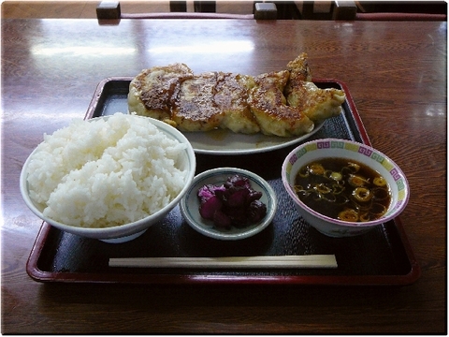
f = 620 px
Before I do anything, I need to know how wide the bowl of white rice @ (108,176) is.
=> About 0.155 metres across.
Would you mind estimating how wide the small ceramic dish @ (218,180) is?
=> About 0.093 metres.
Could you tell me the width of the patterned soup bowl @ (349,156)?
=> 0.122 metres or so.
